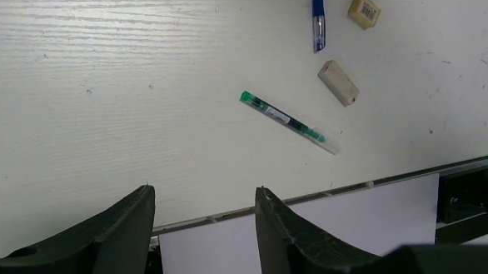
Which way, and how far, should the hand shift sideways to be centered on the green pen at pixel (318, 137)? A rough figure will do.
12 centimetres to the right
For alignment with the blue pen at pixel (318, 12), what lateral step should the arm take? A rough figure will do.
11 centimetres to the right
What distance along the pointing axis separates the jaws from the beige eraser at pixel (331, 74)? A rough figure will do.
22 centimetres
